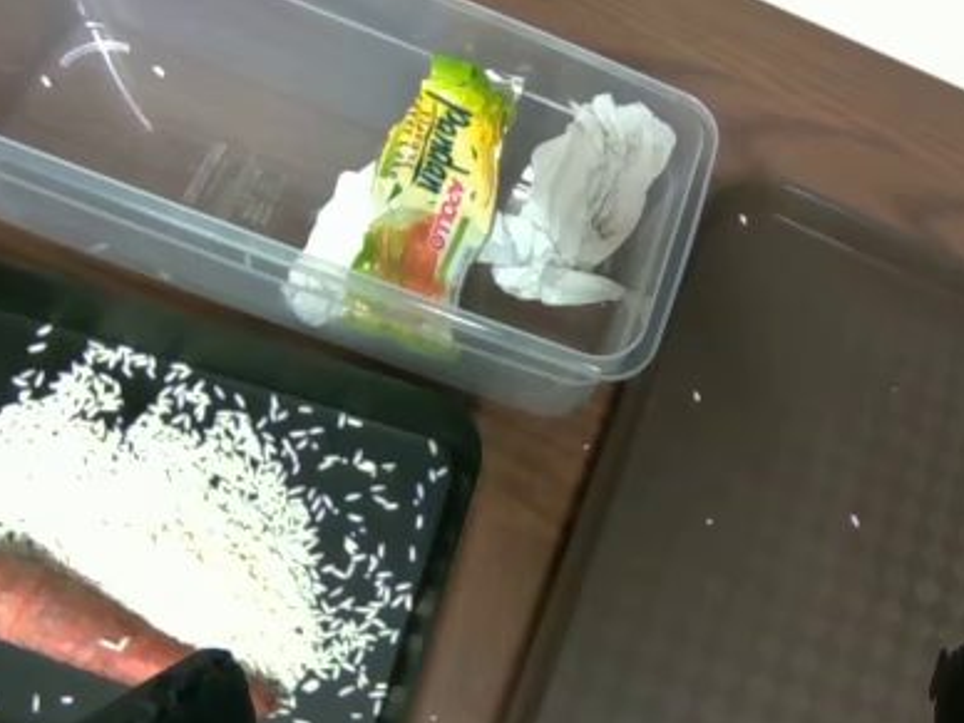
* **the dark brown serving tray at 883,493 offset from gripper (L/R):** Right: 14.9 cm
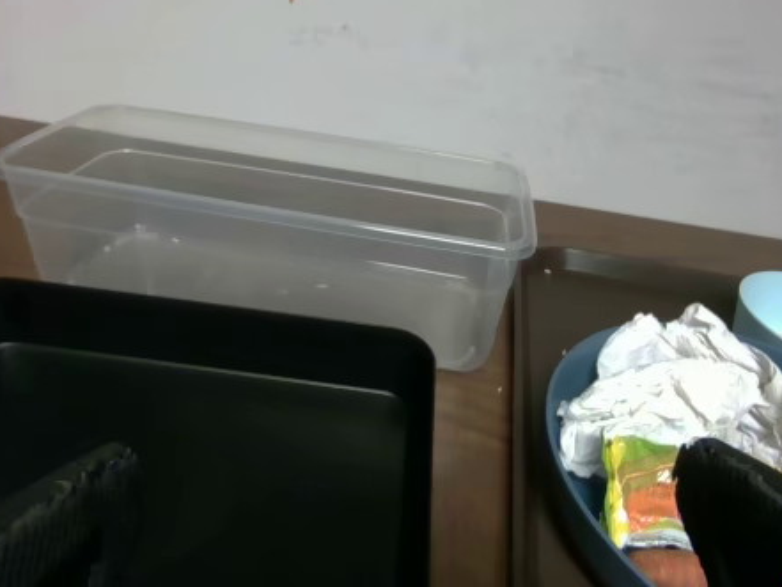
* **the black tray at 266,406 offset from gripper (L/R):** Left: 7.8 cm
